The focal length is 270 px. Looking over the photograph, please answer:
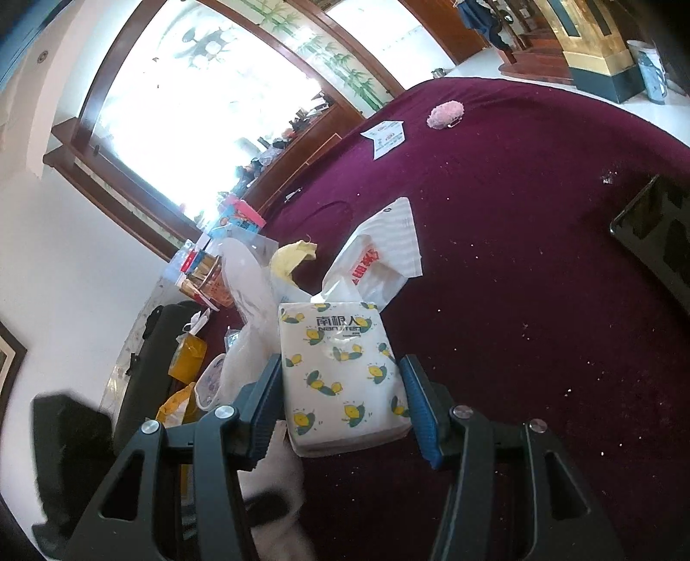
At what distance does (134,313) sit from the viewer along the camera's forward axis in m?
1.338

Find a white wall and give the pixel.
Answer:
[64, 241]

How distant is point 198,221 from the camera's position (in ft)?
1.864

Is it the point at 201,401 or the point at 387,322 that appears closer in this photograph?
the point at 387,322

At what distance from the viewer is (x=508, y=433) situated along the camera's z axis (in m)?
0.063

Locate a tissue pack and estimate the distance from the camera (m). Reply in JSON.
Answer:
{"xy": [341, 367], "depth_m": 0.108}

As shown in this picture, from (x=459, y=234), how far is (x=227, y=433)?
19.0cm

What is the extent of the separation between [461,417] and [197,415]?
0.354 m

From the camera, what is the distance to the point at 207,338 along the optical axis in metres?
0.529

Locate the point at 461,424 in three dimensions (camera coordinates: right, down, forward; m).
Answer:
(0.035, 0.040, 0.067)

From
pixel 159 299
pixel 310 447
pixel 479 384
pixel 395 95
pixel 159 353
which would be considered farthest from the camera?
pixel 159 299

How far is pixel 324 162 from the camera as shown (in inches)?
24.90

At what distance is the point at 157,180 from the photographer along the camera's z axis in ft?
4.484

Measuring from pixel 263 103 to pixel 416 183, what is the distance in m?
1.325

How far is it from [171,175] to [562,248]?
1.931 meters

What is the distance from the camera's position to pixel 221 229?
561 mm

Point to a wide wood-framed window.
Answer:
[207,108]

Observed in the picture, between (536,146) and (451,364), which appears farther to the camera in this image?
(536,146)

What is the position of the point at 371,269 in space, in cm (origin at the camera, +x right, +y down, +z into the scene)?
(1.9, -1.5, 18.7)

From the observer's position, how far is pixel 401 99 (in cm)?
53.3
